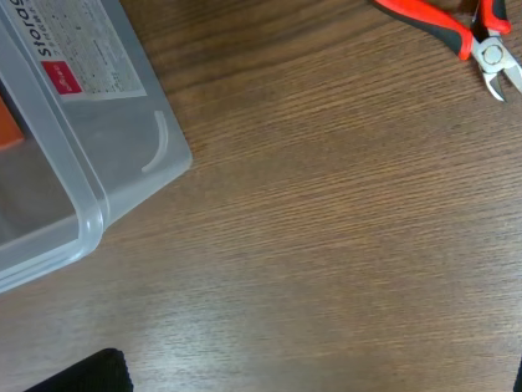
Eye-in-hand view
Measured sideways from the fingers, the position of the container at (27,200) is 0.199 m left.
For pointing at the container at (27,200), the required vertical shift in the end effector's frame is down.
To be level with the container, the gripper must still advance 0.179 m.
